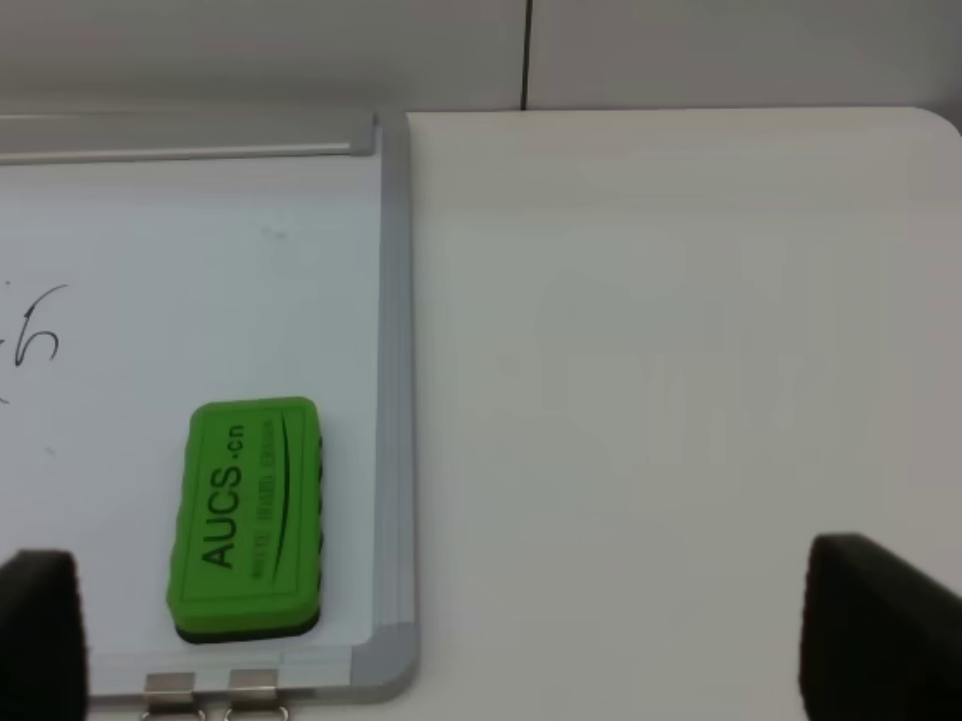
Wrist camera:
Q1. How far is the eraser from me, looking through this camera? Tell me briefly.
A1. Close to 42 cm.

Q2. Does a 3 cm opening suffice to grasp the eraser across its width? (Y/N)
A2. N.

